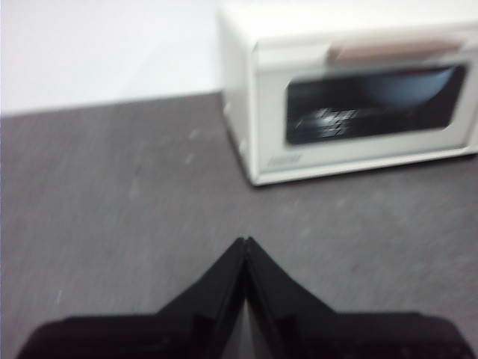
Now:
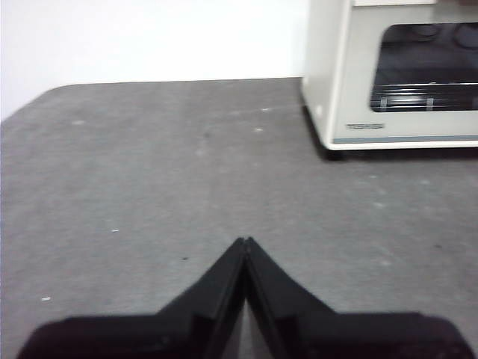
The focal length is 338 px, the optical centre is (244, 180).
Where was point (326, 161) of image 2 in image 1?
[255, 191]
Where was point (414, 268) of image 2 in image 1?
[337, 293]
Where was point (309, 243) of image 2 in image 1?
hidden
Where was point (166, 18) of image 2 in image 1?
[76, 44]
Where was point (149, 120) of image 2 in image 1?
[72, 160]
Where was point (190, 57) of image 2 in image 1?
[107, 81]
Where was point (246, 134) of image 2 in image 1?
[177, 166]
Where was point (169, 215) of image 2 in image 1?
[110, 274]
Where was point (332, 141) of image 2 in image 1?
[259, 174]
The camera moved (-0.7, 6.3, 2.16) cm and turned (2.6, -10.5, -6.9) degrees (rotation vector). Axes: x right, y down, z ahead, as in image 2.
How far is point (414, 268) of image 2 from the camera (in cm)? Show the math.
In image 1: (337, 293)
Lens distortion: small
Corrected for the turn = (337, 293) rotated by (-2.6, 10.5, 6.9) degrees = (393, 334)
Parallax in y = 334 - 268 = 66 px
Pixels from centre = 334 - 180 = 154 px
Depth = (focal length · move down - pixels from centre · move ahead) / parallax = (338 · 6.3 - 154 · 2.16) / 66 = (2129.4 - 332.64) / 66 = 1796.76 / 66 = 27.2 cm
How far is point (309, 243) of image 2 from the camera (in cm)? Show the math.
In image 1: hidden, so can't triangulate
Depth ≈ 30.1 cm
